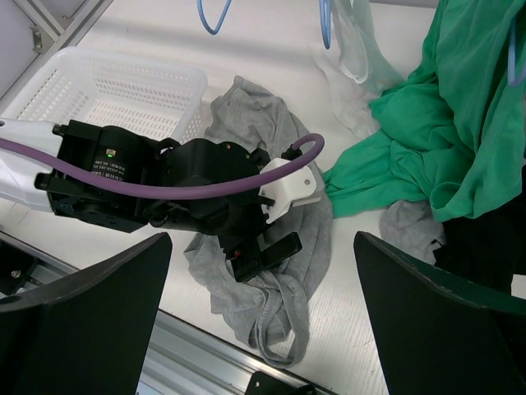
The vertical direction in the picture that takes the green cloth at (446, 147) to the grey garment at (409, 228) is down.
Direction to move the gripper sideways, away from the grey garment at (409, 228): left.
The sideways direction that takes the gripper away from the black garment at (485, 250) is left.
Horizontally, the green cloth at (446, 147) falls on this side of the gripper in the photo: right
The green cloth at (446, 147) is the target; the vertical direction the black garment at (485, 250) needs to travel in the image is up.
